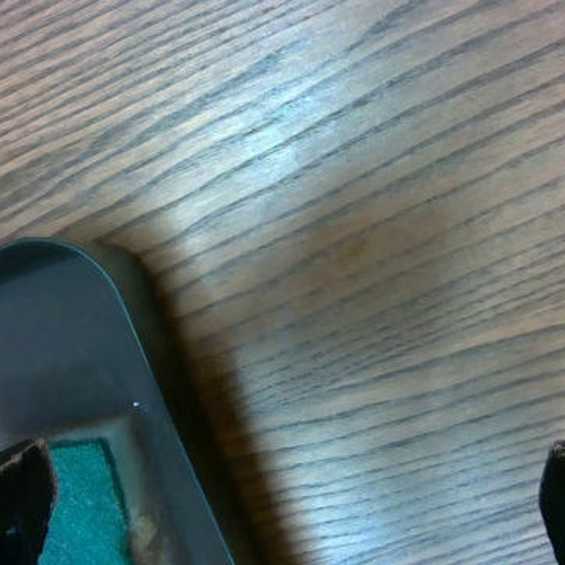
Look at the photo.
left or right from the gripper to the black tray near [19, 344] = Left
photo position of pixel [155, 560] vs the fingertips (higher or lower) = Lower
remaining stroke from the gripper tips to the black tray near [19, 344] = 9.5cm
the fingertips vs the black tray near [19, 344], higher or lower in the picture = Lower
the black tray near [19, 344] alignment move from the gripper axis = 10.7cm left, 3.3cm down
